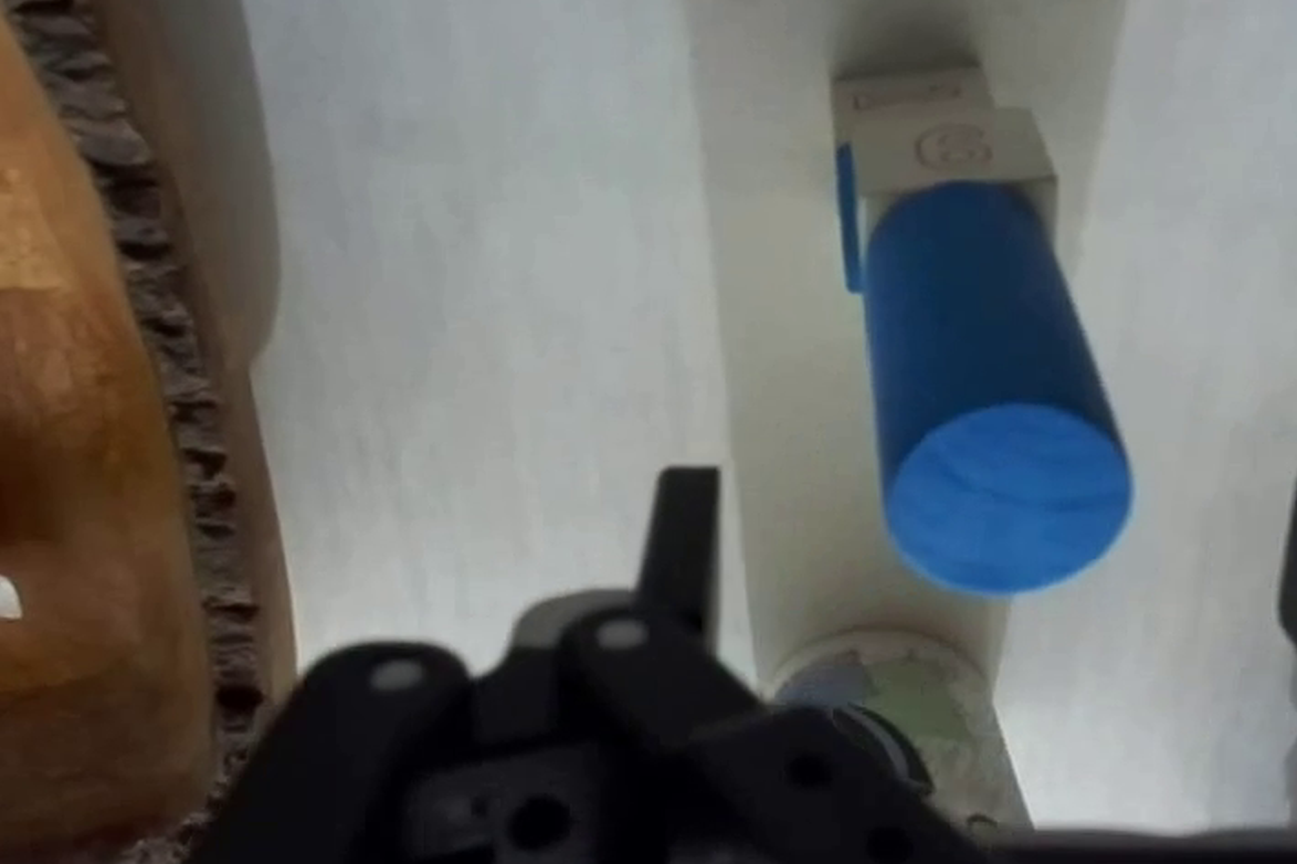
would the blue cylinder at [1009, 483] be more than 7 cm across No.
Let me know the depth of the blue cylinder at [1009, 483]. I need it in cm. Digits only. 16
